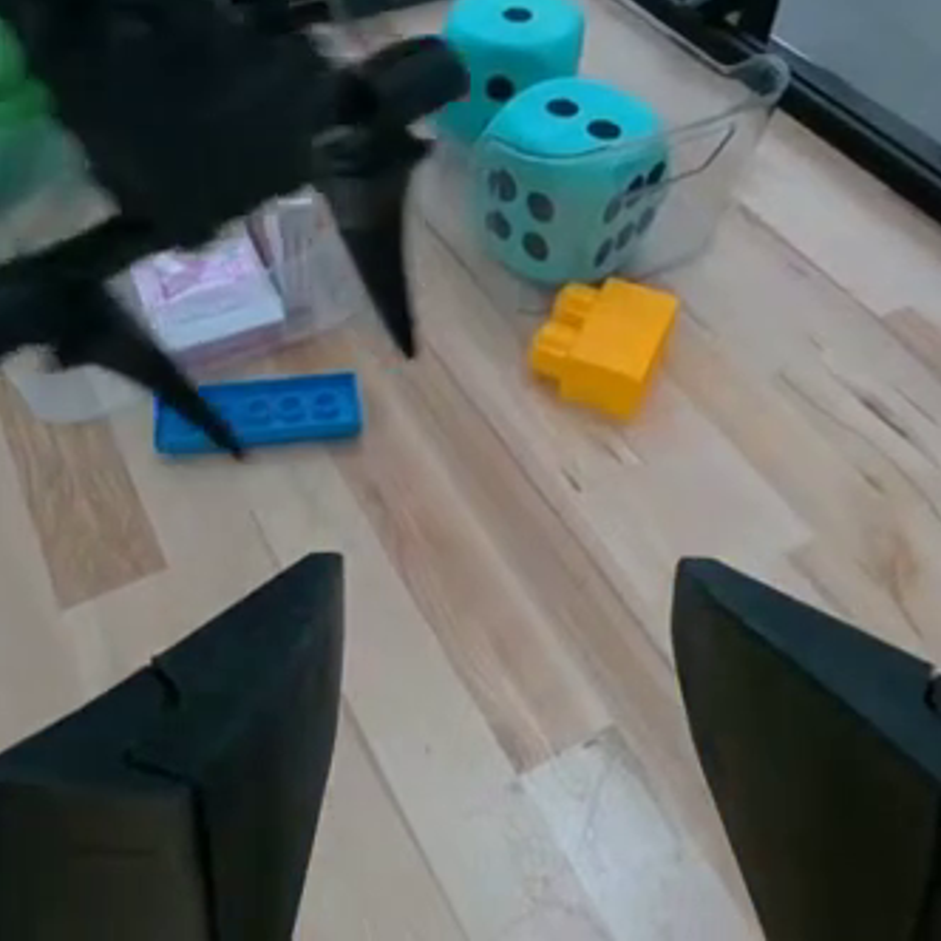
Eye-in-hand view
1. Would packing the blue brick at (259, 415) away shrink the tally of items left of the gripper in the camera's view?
Yes.
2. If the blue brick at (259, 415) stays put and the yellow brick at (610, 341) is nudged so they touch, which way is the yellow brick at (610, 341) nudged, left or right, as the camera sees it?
Left.
